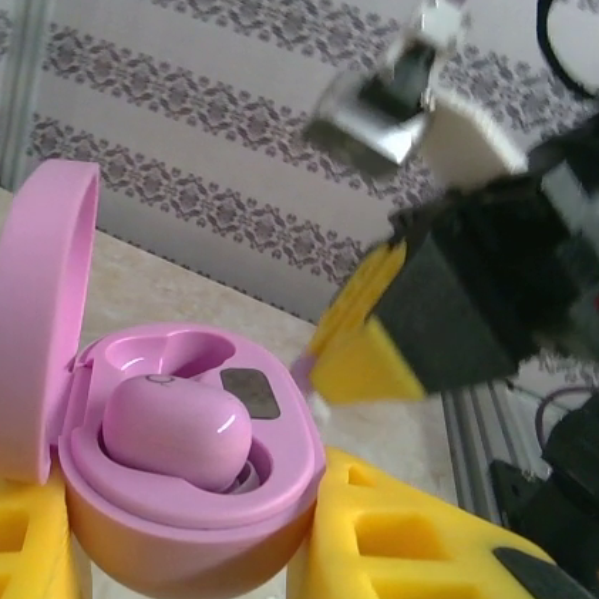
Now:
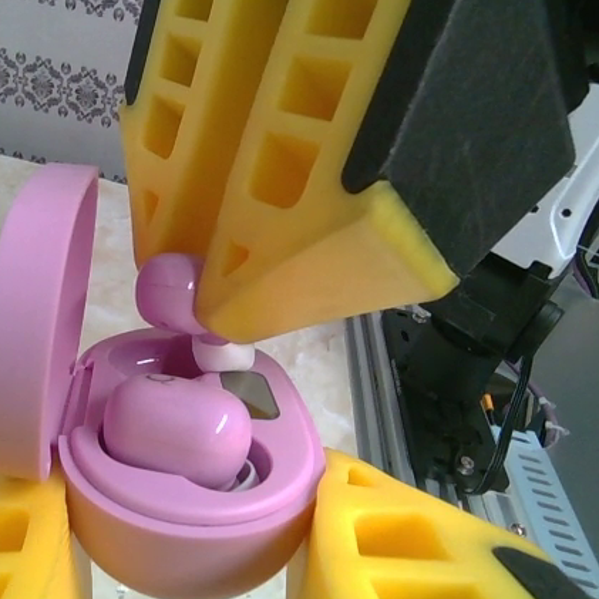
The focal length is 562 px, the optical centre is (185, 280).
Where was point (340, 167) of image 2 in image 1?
moved
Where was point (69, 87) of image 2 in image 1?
[212, 203]
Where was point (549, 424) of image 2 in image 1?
out of view
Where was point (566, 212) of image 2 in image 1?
out of view
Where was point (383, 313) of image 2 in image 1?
[490, 462]
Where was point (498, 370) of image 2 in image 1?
out of view
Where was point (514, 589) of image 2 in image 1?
on the gripper
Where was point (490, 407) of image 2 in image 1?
out of view
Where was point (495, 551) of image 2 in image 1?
on the gripper
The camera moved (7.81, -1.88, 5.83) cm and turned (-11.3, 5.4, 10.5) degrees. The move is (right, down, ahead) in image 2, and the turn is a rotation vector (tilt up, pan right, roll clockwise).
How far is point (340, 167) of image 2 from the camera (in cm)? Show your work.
Match in image 1: it moved, so can't triangulate
Depth ~ 7.0 cm
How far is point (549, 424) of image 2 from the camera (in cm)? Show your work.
Match in image 1: out of view, so can't triangulate
Depth ~ 47.2 cm
